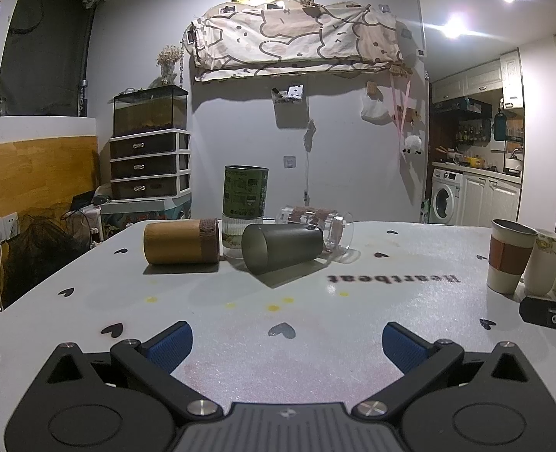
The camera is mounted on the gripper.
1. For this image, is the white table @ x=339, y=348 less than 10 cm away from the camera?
No.
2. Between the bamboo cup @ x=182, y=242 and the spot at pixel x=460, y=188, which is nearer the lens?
The bamboo cup @ x=182, y=242.
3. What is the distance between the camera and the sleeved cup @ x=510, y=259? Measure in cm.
31.5 cm.
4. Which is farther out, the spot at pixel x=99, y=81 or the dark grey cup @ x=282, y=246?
The spot at pixel x=99, y=81.
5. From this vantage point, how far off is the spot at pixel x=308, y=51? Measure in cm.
111.9 cm.
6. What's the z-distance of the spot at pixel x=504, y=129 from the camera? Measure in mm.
2148 mm.
